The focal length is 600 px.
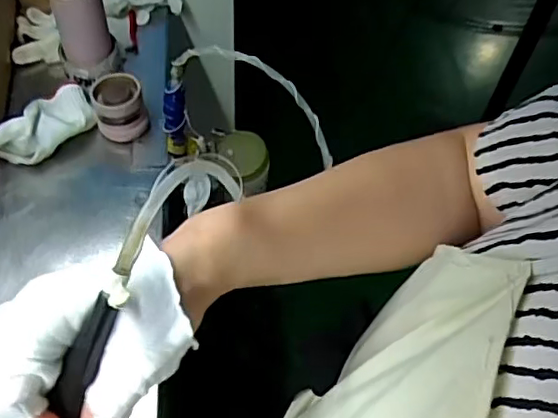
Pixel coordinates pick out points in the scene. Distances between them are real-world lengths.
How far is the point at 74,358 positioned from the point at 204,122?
3.272ft

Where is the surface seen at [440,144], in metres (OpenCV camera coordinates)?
(0.101, -0.040, 0.375)

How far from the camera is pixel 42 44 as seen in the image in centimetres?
89.9

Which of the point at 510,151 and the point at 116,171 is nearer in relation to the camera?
the point at 510,151

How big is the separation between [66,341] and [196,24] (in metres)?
0.916

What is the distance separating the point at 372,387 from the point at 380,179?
0.128 metres

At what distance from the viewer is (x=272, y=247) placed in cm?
30.6

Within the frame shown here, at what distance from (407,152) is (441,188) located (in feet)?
0.115

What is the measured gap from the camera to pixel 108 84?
787 millimetres

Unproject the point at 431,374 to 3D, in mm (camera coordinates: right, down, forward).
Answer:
(64, 70, 253)

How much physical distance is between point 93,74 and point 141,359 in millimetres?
664

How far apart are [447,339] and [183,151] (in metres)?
0.590

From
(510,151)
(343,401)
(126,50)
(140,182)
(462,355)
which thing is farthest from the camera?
(126,50)

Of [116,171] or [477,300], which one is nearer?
[477,300]

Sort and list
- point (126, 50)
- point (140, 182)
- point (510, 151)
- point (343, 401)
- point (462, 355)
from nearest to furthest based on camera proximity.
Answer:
point (462, 355) < point (343, 401) < point (510, 151) < point (140, 182) < point (126, 50)

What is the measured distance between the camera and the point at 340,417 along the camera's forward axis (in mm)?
291

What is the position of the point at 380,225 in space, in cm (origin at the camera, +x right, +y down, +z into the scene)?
(5.7, 0.9, 33.5)

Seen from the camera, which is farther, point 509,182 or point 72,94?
point 72,94

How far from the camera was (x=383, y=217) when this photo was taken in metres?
0.337

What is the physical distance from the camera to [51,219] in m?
0.778

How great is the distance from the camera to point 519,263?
0.828 ft

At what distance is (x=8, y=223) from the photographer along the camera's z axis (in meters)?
0.761

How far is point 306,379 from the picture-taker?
1250 mm
